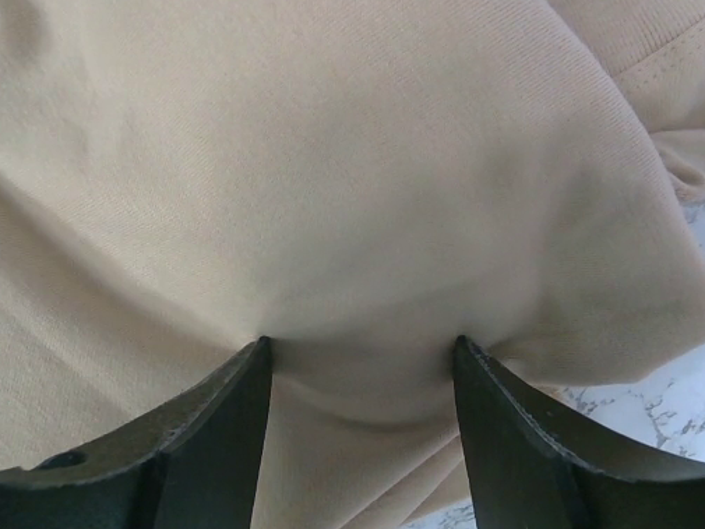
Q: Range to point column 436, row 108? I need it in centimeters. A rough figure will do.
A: 12
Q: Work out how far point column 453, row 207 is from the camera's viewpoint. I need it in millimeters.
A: 124
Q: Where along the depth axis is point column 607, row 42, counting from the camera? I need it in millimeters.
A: 122
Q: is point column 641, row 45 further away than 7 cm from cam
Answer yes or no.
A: yes
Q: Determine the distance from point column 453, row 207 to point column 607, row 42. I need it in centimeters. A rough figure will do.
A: 5
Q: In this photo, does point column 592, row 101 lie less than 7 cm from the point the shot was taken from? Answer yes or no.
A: no
